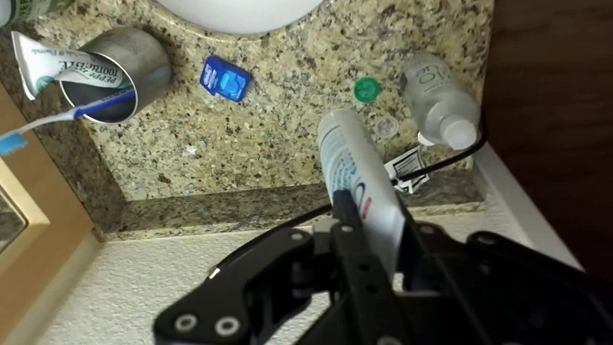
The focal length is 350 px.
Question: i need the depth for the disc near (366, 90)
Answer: 450 millimeters.

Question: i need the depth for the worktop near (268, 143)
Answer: 516 millimeters.

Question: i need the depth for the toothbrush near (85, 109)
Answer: 376 millimeters.

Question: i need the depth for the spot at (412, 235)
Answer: 131 millimeters.

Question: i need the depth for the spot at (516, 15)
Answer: 1176 millimeters.

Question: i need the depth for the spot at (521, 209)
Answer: 427 millimeters.

